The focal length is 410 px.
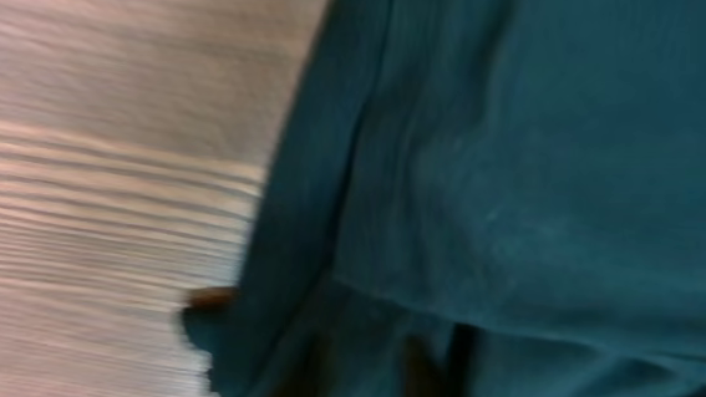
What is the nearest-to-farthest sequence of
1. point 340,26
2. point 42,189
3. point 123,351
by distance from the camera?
point 340,26
point 42,189
point 123,351

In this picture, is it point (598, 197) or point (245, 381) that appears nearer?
point (598, 197)

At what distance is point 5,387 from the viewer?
183 mm

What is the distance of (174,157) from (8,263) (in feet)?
0.28

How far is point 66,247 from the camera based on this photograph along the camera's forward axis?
160mm

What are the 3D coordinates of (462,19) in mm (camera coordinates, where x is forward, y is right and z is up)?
(128, 35, 57)

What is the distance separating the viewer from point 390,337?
168 mm

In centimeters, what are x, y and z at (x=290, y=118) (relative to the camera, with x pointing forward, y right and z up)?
(14.3, -2.2, 2.8)

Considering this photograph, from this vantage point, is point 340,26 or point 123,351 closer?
point 340,26

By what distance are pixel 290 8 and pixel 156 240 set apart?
0.328 ft

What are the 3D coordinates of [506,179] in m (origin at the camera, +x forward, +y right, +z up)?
(0.143, 0.055, 0.007)

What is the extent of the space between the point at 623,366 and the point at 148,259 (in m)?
0.20

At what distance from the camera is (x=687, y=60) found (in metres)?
0.13

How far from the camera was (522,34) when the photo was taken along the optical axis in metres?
0.13

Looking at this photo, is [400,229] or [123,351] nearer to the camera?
[400,229]

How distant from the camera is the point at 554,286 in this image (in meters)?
0.16

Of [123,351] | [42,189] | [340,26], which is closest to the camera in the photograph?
[340,26]

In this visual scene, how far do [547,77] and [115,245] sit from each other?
0.17 meters

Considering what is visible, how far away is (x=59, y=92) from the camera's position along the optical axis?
0.14m

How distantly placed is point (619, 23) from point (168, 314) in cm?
19.8

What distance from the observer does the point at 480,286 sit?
0.16 m

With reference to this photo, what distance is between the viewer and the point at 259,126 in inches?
5.67

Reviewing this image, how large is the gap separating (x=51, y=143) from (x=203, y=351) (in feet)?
0.33
